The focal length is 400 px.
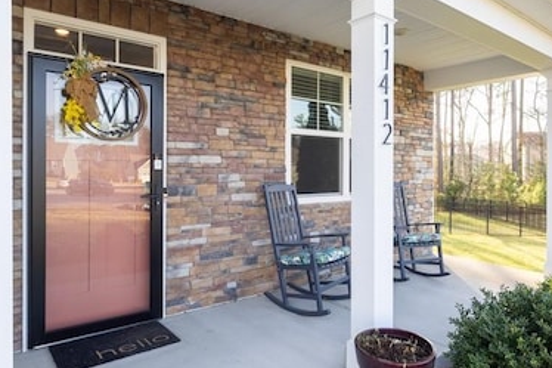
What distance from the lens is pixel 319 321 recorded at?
3372 mm

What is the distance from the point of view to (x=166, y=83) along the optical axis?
11.0 feet

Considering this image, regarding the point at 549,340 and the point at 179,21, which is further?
the point at 179,21

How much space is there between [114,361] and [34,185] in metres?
1.31

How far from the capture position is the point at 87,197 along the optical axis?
121 inches

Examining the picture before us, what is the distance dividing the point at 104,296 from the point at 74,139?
4.01 ft

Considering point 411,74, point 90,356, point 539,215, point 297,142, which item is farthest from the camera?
point 539,215

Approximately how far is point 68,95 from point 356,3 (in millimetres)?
2098

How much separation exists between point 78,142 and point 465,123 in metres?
13.6

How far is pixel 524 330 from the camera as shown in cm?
207

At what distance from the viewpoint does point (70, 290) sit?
303cm

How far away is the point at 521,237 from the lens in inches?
312

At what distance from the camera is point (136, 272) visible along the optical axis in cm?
332

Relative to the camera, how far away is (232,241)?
3.82m

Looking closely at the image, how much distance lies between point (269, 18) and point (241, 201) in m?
1.78

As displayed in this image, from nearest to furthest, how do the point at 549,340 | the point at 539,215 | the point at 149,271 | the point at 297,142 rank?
the point at 549,340 → the point at 149,271 → the point at 297,142 → the point at 539,215

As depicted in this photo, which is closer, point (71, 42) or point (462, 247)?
point (71, 42)

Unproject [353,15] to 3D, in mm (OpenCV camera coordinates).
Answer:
(484, -1058, 2436)

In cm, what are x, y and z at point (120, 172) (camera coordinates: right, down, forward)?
(-123, -10, 319)

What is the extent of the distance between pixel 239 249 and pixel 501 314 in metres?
2.30

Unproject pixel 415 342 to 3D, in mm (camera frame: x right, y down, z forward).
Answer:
(757, 852, 2173)

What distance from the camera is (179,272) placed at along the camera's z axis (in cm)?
351

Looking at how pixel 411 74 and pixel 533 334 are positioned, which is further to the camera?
pixel 411 74
